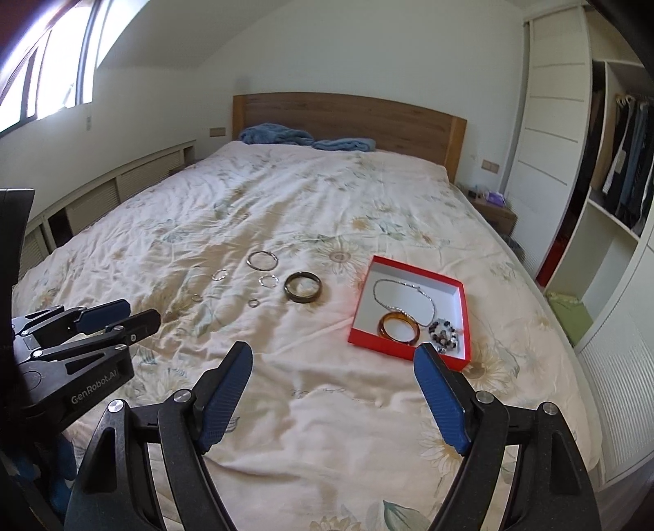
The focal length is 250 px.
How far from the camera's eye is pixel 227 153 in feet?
4.62

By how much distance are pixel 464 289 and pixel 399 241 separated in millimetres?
233

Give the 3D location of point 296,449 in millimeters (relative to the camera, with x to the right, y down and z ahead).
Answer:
(-42, 201, 244)

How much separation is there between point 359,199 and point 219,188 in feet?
1.88

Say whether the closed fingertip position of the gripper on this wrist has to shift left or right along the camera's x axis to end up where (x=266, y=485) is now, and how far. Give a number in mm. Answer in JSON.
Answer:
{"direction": "left", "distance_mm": 74}

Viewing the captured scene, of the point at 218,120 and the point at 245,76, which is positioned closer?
the point at 245,76

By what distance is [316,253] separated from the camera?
57.7 cm

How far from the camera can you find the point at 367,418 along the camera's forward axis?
0.29 meters

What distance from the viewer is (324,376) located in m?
0.34

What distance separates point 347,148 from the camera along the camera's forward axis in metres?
1.44

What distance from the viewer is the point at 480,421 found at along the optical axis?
62mm

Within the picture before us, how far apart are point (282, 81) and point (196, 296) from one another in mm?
1889

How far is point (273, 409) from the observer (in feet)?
0.96

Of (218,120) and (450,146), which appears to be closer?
(450,146)

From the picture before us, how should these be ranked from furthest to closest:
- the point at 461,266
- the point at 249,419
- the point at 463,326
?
the point at 461,266, the point at 463,326, the point at 249,419

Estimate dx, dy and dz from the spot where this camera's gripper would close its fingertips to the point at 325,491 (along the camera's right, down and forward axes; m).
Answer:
(-0.010, 0.188, 0.066)

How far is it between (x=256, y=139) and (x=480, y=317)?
5.272 feet

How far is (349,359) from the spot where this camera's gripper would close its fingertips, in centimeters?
25.9

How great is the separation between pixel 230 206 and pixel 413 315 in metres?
0.66

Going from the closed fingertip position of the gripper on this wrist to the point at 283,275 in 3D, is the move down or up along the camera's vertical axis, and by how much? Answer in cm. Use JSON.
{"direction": "up", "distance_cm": 4.3}

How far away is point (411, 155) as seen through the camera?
1.71 metres

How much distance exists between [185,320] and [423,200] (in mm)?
1016

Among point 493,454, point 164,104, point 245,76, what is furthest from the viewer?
point 245,76

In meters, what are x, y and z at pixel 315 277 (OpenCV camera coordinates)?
(-0.035, -0.002, 0.501)

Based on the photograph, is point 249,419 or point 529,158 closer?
point 249,419

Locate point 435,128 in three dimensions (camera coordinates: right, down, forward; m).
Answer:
(0.775, -1.138, 1.553)

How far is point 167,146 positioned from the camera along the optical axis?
1.52 meters
